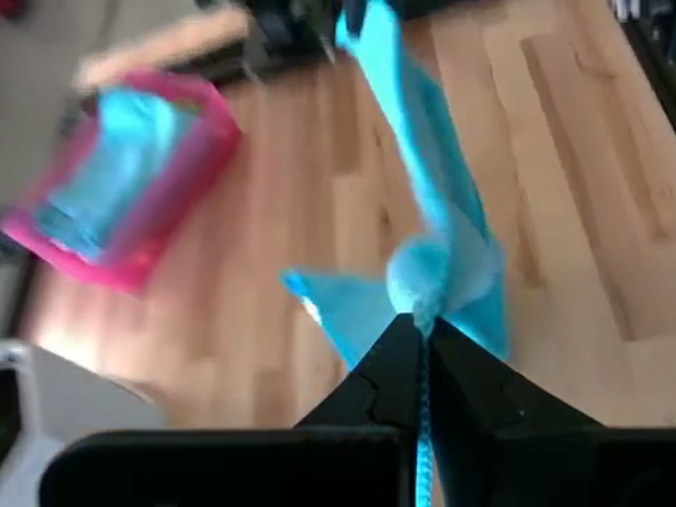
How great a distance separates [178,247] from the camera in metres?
0.54

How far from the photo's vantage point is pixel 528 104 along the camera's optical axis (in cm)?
43.1

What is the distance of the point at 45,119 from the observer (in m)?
2.59

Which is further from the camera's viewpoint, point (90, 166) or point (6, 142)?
point (6, 142)

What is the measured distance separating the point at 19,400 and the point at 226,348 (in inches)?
6.25

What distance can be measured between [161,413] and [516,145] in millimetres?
417

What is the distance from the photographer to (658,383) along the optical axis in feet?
0.96

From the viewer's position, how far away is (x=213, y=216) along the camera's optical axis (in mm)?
536

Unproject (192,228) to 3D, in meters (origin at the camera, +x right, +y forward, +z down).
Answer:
(-0.165, 0.540, -0.028)

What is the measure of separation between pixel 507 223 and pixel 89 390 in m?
0.37

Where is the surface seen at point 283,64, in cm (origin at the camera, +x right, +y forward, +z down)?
(-6.6, 58.1, -23.7)

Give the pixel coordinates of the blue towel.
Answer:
[420,304]

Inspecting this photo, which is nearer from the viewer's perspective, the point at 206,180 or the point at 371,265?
the point at 371,265

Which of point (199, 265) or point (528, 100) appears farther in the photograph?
point (199, 265)

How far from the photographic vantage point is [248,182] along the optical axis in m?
0.54

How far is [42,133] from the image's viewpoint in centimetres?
253.7

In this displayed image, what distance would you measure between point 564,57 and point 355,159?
235mm

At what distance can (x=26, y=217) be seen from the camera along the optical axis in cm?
56.8
